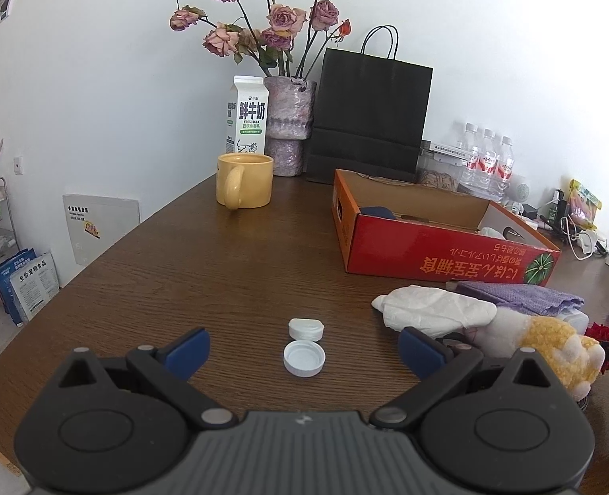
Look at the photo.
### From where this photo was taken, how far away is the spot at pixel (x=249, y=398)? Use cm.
Around 17.6 cm.

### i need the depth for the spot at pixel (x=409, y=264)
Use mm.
Looks like 323 mm.

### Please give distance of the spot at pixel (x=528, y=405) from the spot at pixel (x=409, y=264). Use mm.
Close to 282 mm.

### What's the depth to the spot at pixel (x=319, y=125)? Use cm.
I'd estimate 64.2 cm.

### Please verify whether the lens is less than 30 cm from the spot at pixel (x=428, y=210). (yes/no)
No

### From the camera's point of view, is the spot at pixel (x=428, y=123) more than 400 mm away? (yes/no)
Yes

